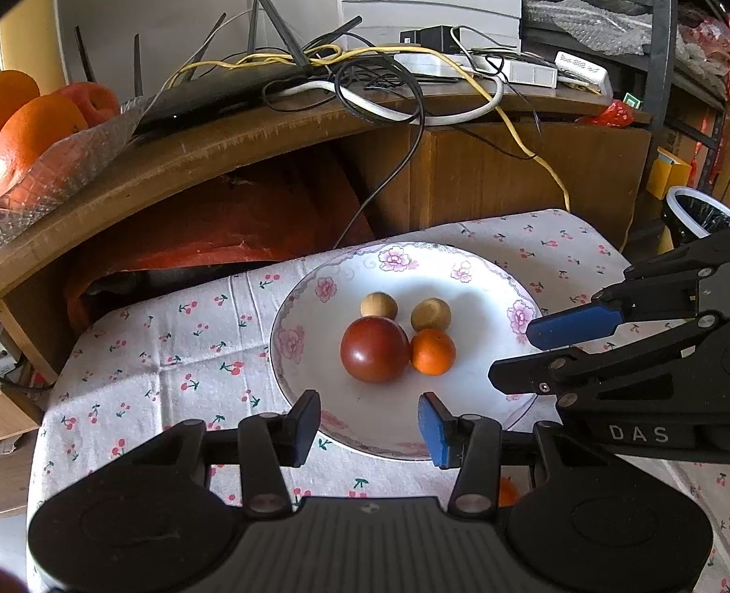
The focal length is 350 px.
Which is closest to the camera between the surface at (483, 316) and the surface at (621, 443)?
The surface at (621, 443), it seems.
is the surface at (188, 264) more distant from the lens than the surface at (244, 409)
yep
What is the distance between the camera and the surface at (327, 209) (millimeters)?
421 mm, roughly.
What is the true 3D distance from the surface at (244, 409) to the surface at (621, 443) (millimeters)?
Close to 214 mm.
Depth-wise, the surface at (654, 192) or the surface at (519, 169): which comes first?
The surface at (519, 169), it seems.
